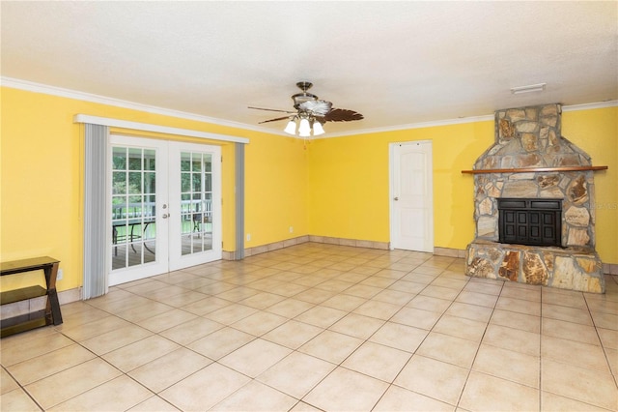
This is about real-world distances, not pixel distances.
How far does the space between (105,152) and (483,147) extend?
576 cm

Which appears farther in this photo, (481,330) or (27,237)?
(27,237)

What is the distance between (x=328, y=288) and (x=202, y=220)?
2735mm

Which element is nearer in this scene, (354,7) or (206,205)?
(354,7)

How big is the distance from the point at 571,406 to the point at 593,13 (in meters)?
2.61

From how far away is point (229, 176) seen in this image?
19.6ft

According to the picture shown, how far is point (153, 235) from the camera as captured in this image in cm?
505

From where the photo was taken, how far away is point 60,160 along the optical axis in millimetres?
3867

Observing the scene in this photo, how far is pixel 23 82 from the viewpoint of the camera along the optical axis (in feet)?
11.6

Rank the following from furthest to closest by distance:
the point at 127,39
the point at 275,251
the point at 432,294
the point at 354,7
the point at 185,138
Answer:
the point at 275,251
the point at 185,138
the point at 432,294
the point at 127,39
the point at 354,7

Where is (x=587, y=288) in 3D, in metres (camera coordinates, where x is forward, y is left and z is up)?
(4.09, -3.46, -1.03)

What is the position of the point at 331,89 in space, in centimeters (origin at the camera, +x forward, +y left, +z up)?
(397, -27, 140)

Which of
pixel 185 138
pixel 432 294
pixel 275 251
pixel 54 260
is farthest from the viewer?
pixel 275 251

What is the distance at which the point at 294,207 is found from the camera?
7.46 metres

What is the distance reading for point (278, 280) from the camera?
4742 mm

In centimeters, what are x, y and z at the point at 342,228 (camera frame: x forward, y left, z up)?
(740, -75, -51)

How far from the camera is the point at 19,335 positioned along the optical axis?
3.07 m

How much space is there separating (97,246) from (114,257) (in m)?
0.66

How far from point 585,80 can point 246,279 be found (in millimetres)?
4875

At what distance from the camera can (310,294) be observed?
4.15 metres

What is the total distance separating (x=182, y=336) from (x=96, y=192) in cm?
227

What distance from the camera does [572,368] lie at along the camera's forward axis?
2420 mm

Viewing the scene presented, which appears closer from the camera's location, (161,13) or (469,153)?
(161,13)
